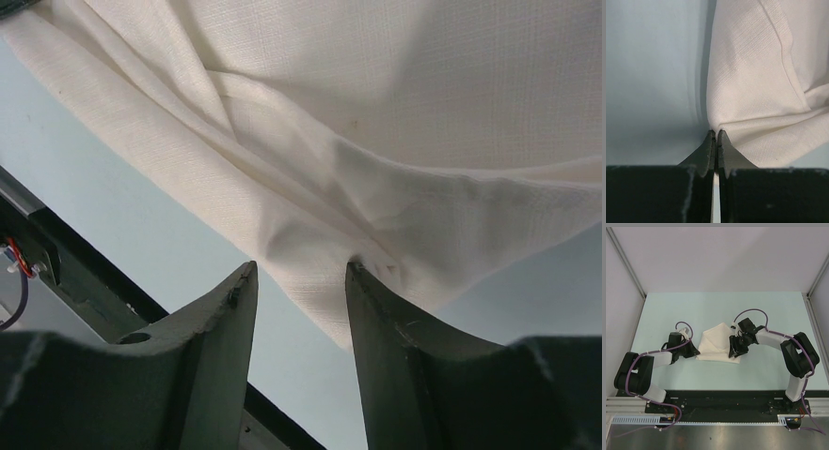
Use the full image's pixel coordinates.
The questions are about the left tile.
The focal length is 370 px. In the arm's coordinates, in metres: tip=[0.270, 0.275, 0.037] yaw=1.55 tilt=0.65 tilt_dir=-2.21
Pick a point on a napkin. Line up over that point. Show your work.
Napkin: pixel (405, 113)
Spot straight below the gripper: (306, 256)
Error right in the picture: about 0.030 m
Error up in the picture: about 0.061 m
Picture right, in the arm's axes = (cos(yaw), sin(yaw)) = (cos(1.55), sin(1.55)) = (0.021, 1.000)
Picture up, in the arm's axes = (-sin(yaw), cos(yaw)) = (-1.000, 0.021)
Move = error right * picture right + error up * picture up = 0.030 * (0.021, 1.000) + 0.061 * (-1.000, 0.021) = (-0.060, 0.031) m
Goal = tip + move = (0.270, 0.275) + (-0.060, 0.031) = (0.210, 0.306) m
Distance to move = sqrt((-0.060)^2 + 0.031^2) = 0.068 m
Lined up before moving (within 0.02 m)? 0.068 >= 0.02, so no
